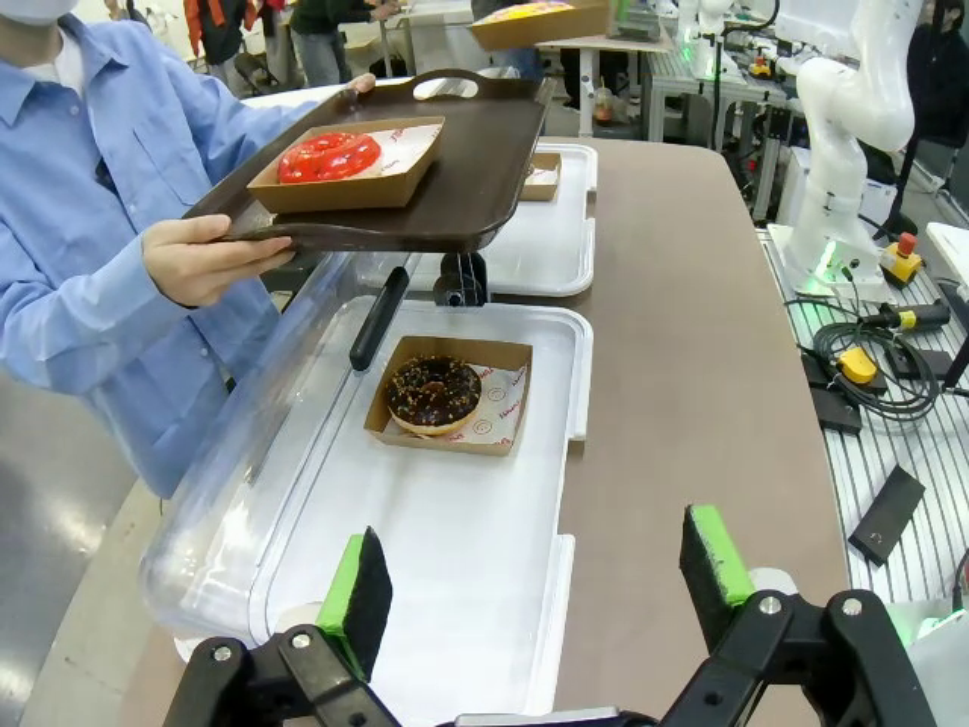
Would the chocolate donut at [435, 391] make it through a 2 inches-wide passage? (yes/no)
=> No.
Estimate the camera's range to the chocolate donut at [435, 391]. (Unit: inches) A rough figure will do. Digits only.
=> 21
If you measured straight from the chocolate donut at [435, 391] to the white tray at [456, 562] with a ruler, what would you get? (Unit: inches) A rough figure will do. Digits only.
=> 7
